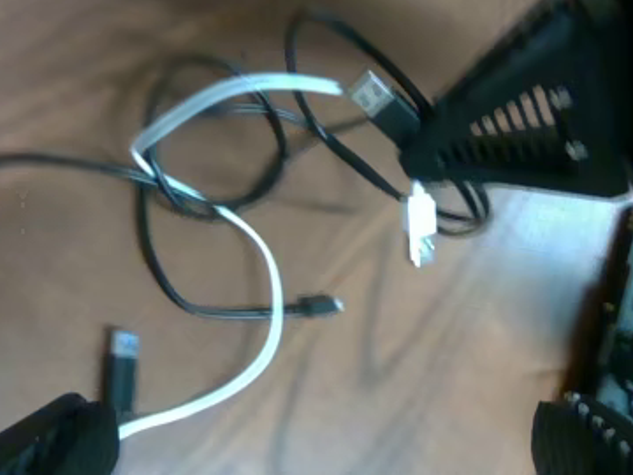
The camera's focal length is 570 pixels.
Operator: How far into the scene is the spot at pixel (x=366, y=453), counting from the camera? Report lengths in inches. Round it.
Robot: ~14 inches
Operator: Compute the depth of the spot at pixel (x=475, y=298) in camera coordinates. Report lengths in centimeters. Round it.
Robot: ~44 centimeters
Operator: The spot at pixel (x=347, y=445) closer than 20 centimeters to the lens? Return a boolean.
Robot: false
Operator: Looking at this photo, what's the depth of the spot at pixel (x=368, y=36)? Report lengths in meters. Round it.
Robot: ~0.47 meters
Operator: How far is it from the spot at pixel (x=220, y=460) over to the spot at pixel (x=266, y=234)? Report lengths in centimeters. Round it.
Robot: ~13 centimeters
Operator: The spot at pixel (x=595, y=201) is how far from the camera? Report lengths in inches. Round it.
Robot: ~22 inches
